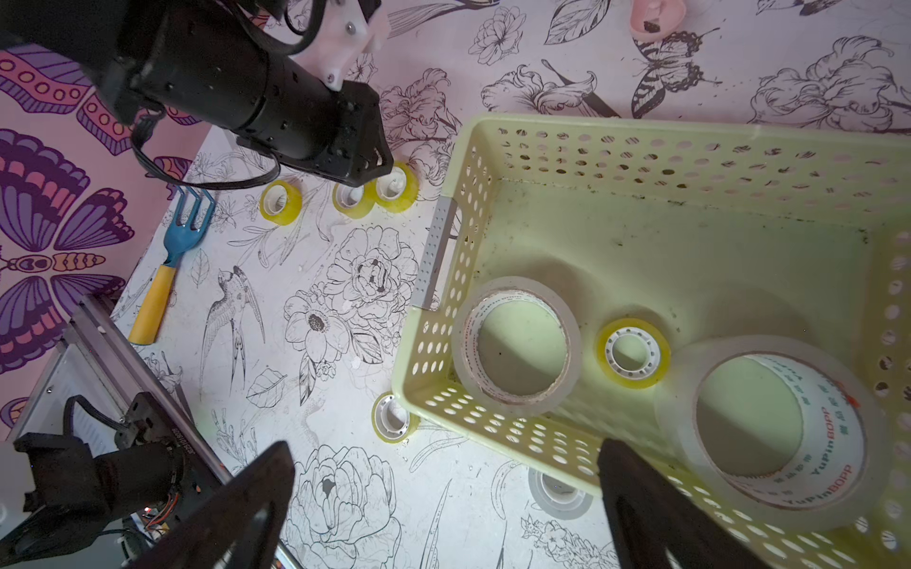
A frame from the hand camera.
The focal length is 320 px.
(1) Determine the left-right offset of the pale yellow-green storage box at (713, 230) from the fingertips. Use metres. Leave out the unit. Positive means left.
Solution: -0.207
(2) How far is it from the fingertips to the yellow roll at (640, 378) in metres? Leave out the unit.
Solution: 0.200
(3) Need to know: does aligning with the larger wide roll at (827, 487) require a leftward move of the jaws? Reply YES or NO.
Solution: NO
(4) in gripper-cam coordinates, is the larger wide roll at (827, 487) an up move or a down move?
Solution: down
